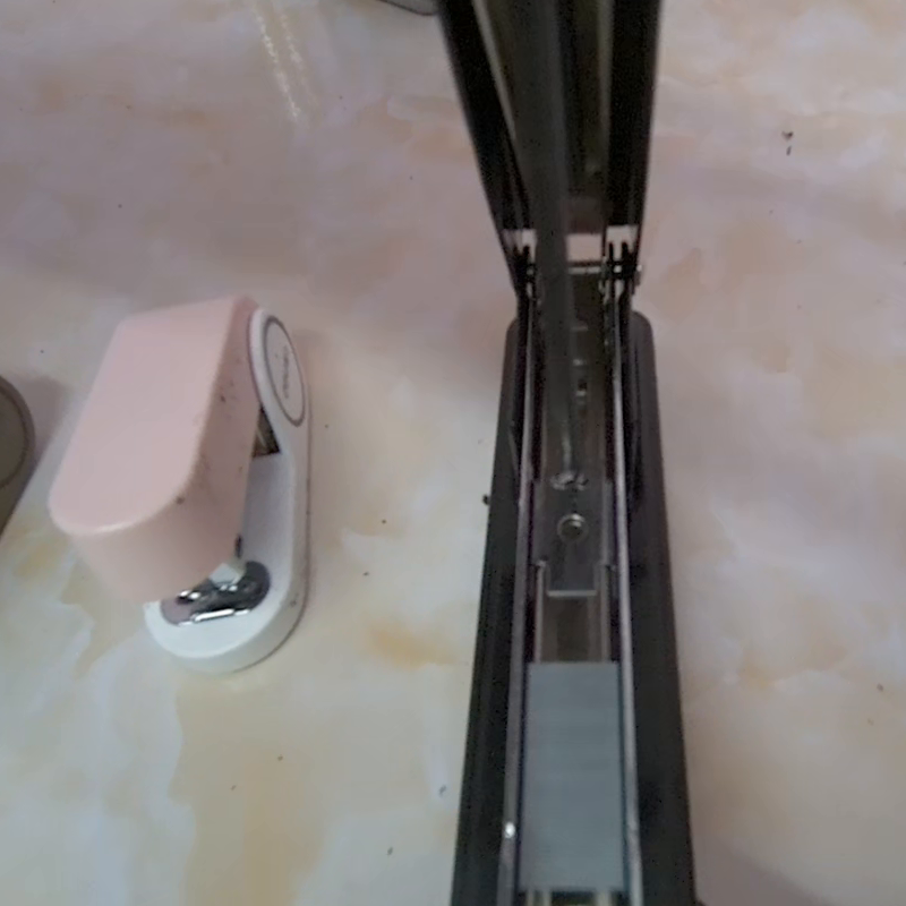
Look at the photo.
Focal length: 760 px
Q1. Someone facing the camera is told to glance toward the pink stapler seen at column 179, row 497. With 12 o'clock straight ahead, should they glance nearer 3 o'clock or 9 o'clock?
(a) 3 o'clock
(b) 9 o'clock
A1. (a)

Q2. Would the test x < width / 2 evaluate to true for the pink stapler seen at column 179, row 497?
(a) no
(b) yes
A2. (b)

